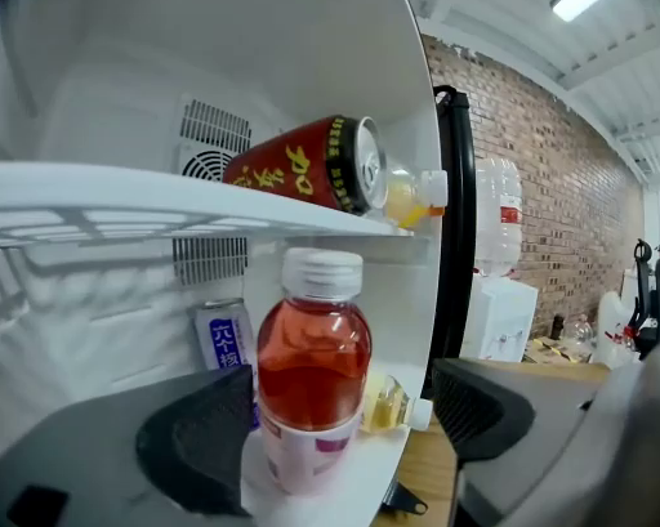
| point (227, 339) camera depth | 17.6 centimetres. |
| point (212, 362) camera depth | 16.8 centimetres. |
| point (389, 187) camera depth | 16.0 centimetres. |
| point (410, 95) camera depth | 20.6 centimetres. |
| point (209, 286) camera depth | 20.3 centimetres. |
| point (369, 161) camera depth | 10.7 centimetres. |
